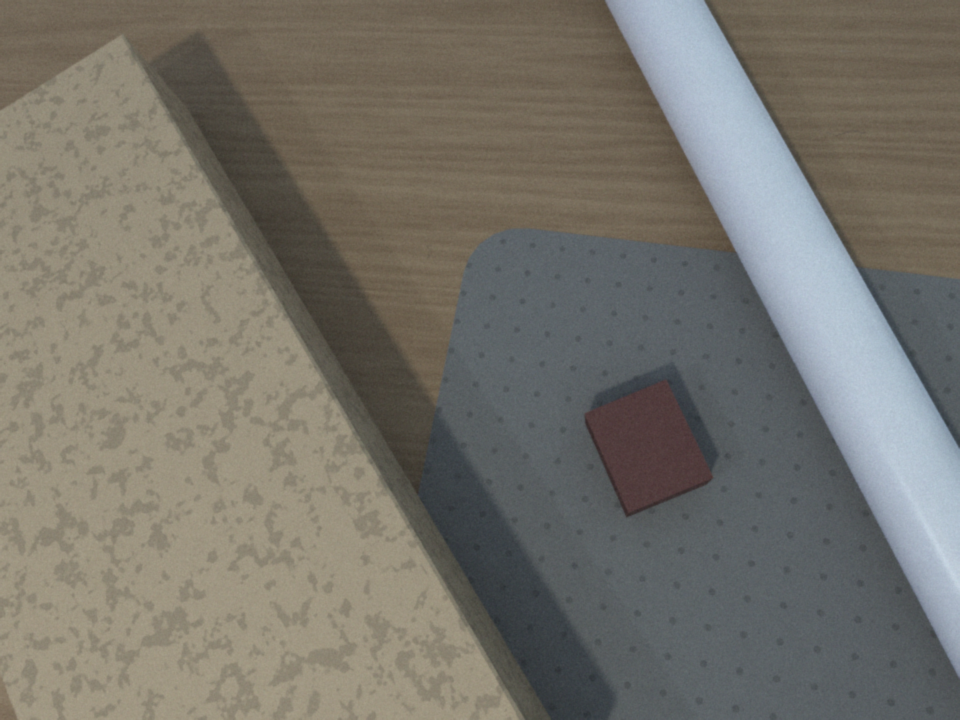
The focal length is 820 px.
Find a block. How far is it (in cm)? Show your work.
Position in the image: (647, 448)
Edge pixels: (625, 396), (670, 499)
Apparent size = √((670 − 625)² + (499 − 396)²) = 112 px
Physical size ≈ 2.9 cm
Depth = focal length × physical size / apparent size = 820 × 2.9 / 112 = 21.2 cm
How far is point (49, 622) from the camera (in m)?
0.199
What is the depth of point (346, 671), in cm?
18.7
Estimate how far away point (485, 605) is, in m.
0.226
